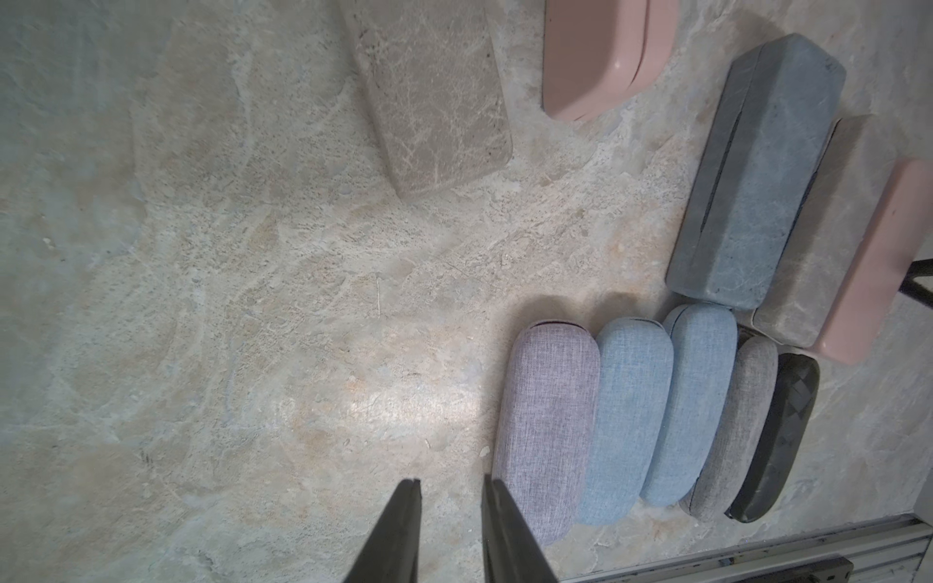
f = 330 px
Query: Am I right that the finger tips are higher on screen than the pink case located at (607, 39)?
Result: no
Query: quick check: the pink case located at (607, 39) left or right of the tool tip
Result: right
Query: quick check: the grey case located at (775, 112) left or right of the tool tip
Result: right
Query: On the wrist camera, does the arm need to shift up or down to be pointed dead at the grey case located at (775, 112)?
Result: up
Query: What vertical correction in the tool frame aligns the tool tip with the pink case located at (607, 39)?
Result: 0.121 metres up
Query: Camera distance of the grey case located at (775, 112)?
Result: 0.213 metres
